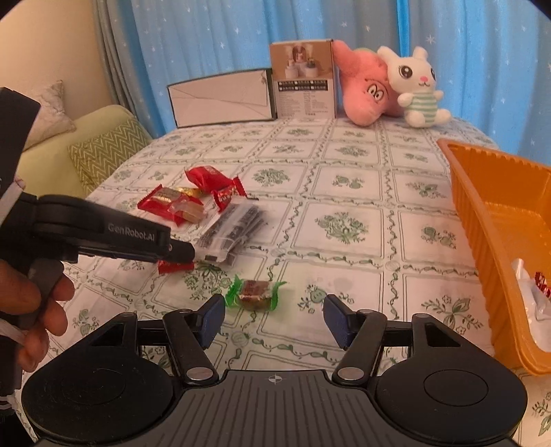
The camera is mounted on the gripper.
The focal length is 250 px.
| spatial distance the spot at (153, 183) to the spot at (269, 152) (centimeters) | 19.6 |
| closer one (the spot at (86, 328), the spot at (306, 366)) | spot at (306, 366) |
| the spot at (215, 142) range from camera (centimeters) | 47.5 |
